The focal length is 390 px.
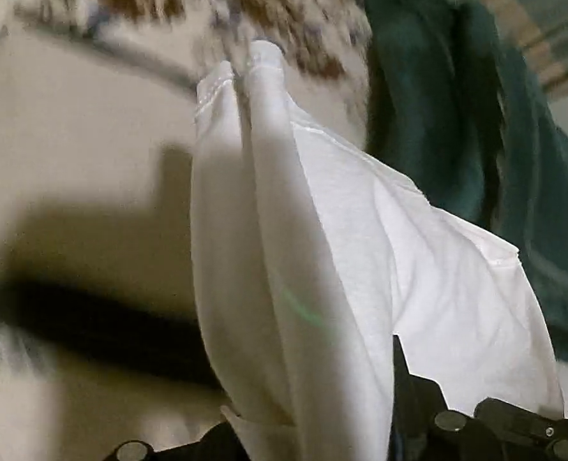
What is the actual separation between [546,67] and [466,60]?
98.0 cm

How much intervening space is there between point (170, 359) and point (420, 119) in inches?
18.78

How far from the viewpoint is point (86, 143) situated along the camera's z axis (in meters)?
0.39

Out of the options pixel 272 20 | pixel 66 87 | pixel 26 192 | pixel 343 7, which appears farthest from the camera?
pixel 343 7

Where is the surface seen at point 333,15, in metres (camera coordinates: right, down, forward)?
(0.096, -0.489, 0.792)

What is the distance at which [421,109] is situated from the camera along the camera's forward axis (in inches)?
22.37

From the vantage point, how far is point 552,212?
0.49m

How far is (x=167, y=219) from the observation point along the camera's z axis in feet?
1.37

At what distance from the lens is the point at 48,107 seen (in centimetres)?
37.3

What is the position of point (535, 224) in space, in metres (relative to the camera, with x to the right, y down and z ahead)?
(0.346, -0.010, 0.464)

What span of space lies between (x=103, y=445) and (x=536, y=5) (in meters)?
1.61

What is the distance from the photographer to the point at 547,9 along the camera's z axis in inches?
39.49

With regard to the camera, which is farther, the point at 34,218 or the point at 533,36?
the point at 533,36

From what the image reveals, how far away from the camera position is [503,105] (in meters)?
0.48

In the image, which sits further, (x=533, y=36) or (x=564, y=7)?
(x=533, y=36)

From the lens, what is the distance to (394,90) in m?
0.63

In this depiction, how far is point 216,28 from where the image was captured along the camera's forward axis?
0.57 meters

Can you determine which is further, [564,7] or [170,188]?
[564,7]

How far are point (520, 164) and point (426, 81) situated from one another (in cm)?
23.6

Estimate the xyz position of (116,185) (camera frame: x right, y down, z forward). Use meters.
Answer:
(-0.182, -0.048, 0.395)

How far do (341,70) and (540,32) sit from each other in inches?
39.20

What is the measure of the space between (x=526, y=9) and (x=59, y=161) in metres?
1.46

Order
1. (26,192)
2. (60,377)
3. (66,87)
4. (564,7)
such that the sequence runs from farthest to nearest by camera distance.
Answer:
1. (564,7)
2. (66,87)
3. (26,192)
4. (60,377)
